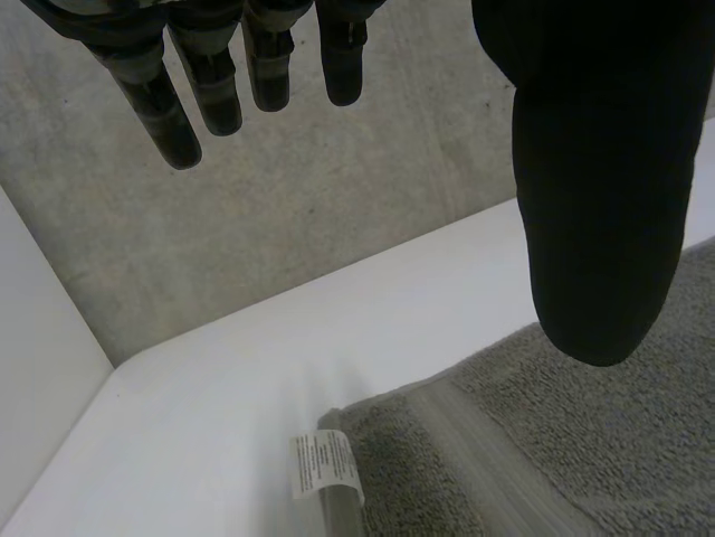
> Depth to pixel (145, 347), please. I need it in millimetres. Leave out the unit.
652
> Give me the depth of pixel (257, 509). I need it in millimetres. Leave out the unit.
270
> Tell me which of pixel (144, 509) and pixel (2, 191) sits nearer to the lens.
pixel (144, 509)
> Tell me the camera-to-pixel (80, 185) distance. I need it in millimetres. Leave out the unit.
580
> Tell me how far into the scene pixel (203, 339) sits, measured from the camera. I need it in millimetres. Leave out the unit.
599
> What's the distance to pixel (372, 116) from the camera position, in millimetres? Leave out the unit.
633
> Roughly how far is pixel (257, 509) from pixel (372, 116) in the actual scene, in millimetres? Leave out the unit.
525
